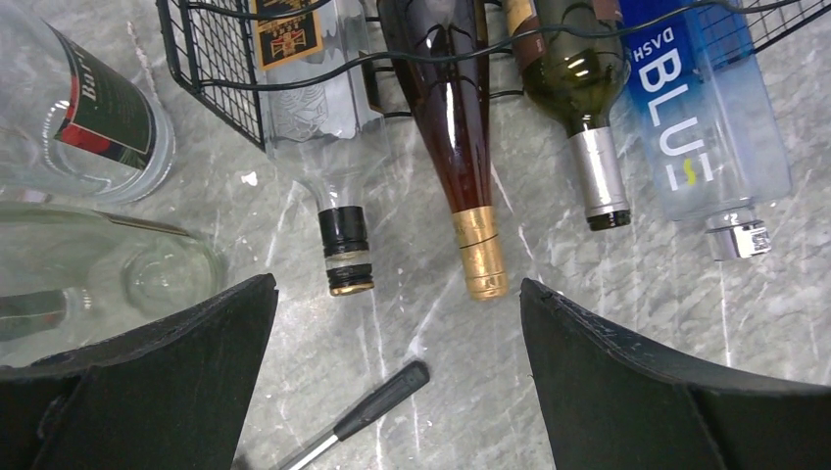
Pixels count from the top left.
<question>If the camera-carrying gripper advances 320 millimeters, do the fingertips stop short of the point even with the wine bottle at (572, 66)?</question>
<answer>no</answer>
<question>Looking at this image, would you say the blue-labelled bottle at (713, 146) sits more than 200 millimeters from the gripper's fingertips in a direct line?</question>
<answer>yes</answer>
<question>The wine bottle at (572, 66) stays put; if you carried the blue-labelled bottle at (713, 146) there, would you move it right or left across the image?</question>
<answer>left</answer>
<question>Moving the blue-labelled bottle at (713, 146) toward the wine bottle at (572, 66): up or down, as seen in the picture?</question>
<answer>up</answer>
